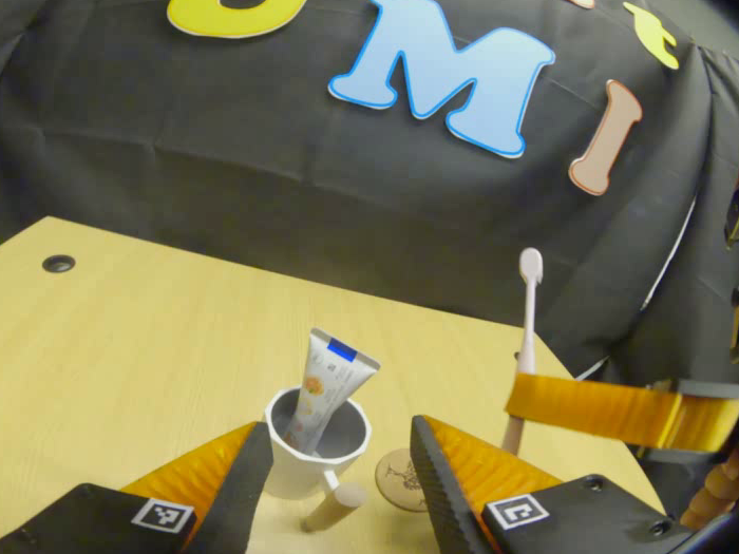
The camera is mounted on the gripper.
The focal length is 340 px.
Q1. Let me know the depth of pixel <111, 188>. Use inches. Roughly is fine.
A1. 20 in

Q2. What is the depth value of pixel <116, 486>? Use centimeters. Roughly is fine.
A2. 17 cm

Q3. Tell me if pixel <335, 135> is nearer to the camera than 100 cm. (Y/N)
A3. Y

